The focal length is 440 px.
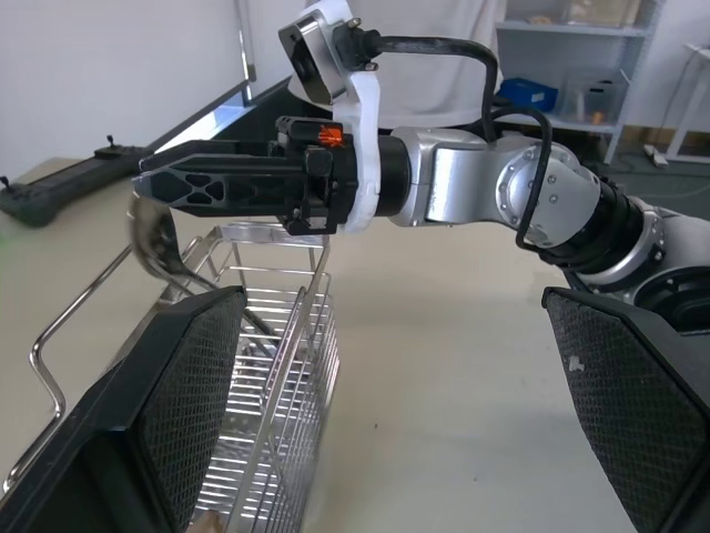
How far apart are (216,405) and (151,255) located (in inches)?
5.78

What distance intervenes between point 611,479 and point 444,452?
24.7 cm

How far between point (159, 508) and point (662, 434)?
7.5 centimetres

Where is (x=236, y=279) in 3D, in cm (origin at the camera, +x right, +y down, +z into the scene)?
(-11.7, 1.2, 43.6)

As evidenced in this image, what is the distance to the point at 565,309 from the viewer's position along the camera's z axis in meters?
0.09

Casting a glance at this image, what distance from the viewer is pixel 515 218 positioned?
24.6cm

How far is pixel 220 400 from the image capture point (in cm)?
8.4

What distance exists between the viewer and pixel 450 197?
23.8cm

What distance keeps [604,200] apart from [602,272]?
49mm

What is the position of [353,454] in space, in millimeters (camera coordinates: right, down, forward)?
(-1, 131, 303)

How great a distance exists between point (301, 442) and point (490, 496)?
128 mm

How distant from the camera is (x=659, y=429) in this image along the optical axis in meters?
0.07

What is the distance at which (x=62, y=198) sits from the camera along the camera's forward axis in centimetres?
57.7

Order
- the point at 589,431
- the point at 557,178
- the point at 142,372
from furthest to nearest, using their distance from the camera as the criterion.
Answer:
the point at 557,178 > the point at 589,431 > the point at 142,372

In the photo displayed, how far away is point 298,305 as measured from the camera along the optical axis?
0.22m

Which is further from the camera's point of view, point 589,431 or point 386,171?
point 386,171

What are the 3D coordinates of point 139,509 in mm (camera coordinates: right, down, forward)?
(-30, 34, 61)

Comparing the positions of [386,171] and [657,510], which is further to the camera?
[386,171]

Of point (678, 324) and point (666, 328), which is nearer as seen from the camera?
point (666, 328)

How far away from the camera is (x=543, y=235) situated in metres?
0.26

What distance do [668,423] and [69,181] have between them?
2.323 ft

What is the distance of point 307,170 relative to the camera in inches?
7.92

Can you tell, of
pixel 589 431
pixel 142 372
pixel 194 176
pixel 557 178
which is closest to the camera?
pixel 142 372
